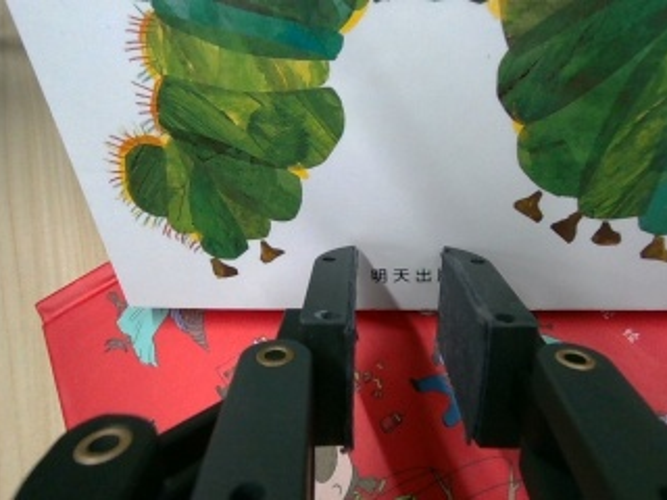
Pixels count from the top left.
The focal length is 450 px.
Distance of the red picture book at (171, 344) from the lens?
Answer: Approximately 127 millimeters.
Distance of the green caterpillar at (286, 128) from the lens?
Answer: Approximately 92 millimeters.
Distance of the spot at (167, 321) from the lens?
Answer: Approximately 129 millimeters.
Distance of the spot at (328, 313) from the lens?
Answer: Approximately 71 millimeters.
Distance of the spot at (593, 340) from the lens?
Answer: Approximately 92 millimeters.
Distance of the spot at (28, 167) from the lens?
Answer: Approximately 190 millimeters.
